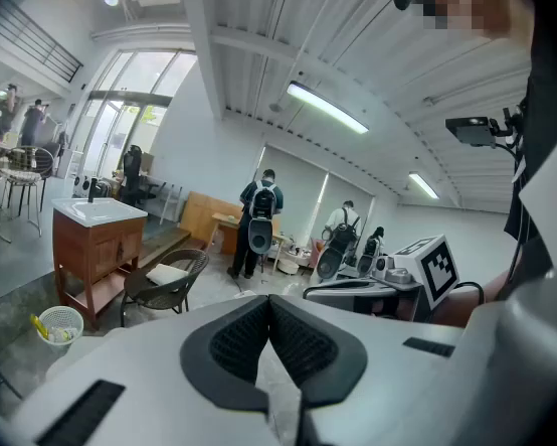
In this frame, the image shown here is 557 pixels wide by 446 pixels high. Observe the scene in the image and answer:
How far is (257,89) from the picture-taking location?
208.3 cm

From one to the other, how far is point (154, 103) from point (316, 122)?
4.159 meters

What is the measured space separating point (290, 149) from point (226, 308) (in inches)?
152.76

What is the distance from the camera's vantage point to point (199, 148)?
9.599 ft

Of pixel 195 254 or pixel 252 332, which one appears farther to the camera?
pixel 195 254

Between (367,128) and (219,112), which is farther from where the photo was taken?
(219,112)

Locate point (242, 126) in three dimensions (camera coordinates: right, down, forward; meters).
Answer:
(-0.799, -2.244, 3.115)

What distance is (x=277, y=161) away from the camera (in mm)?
3508

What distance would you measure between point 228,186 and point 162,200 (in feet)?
4.650

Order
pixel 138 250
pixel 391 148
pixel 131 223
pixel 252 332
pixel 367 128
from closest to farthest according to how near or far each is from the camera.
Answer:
pixel 252 332 → pixel 131 223 → pixel 138 250 → pixel 367 128 → pixel 391 148

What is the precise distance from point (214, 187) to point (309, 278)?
3.034m

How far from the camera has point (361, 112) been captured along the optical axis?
1.965 m

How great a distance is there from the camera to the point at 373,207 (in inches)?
172.25

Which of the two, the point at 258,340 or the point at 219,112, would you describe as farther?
the point at 219,112

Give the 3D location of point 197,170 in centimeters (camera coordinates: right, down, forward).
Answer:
(-175.5, -115.0, 296.3)

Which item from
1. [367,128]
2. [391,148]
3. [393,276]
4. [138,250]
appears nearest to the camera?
[393,276]

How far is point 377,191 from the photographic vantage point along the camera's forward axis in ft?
14.273

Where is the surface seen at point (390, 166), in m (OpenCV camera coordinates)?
(2.785, -1.374, 3.216)

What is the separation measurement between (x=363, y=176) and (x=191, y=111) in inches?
192.68

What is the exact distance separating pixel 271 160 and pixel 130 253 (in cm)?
326.6

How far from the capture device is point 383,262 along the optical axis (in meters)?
0.193

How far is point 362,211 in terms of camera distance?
4347mm

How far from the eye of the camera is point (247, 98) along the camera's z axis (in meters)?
2.394
